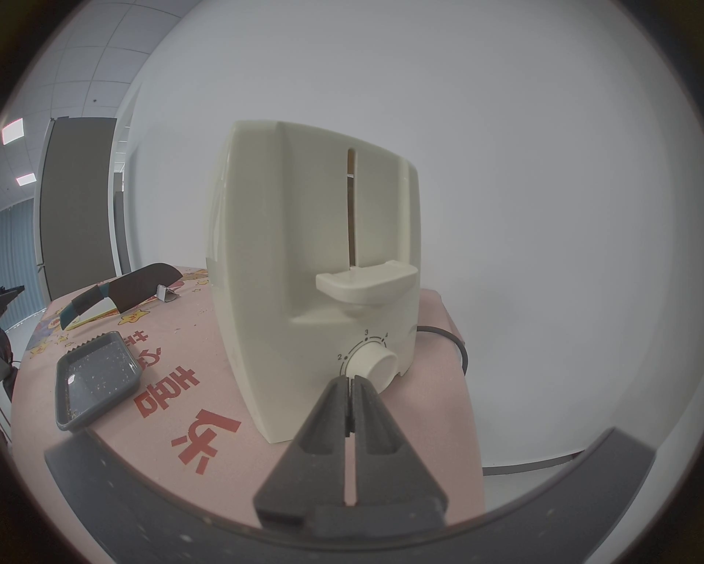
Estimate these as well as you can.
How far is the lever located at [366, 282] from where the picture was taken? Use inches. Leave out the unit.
3
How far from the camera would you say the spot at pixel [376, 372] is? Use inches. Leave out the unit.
4
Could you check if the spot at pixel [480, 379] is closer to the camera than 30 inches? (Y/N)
Y
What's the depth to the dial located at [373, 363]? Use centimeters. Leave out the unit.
9
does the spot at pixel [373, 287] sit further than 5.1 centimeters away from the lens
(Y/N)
Y
